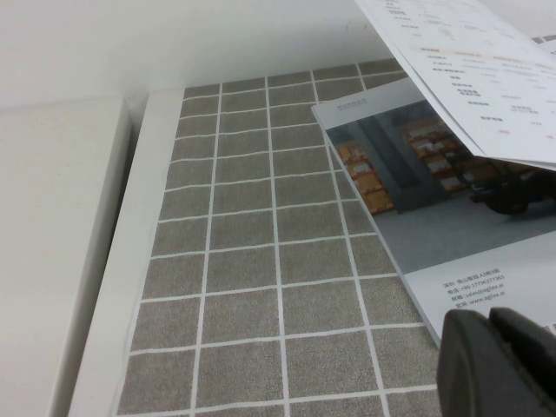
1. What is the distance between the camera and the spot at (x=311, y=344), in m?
0.293 metres
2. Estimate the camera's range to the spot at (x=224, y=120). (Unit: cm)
49.7 centimetres
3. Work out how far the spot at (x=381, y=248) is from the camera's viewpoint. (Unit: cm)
34.3 centimetres
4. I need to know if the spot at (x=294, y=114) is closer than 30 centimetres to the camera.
Nope
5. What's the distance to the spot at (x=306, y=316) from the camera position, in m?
0.308 metres
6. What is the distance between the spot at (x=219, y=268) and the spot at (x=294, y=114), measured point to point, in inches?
7.9 inches
